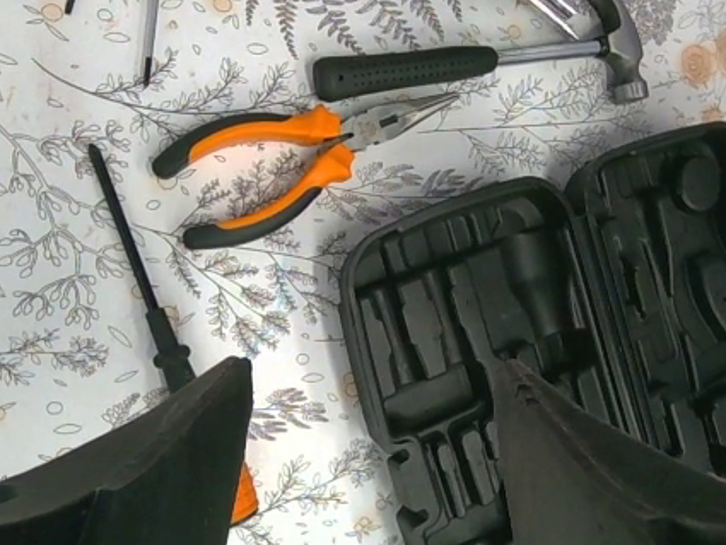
Nudging the open black tool case at (x=638, y=294) so it sits nearer the image's vertical centre line means moving it which way, right or left? -> Left
From the camera's perspective, should a hand pushing the black-handled hammer at (x=484, y=60) sideways away from the gripper start on its right or left side? -> Left
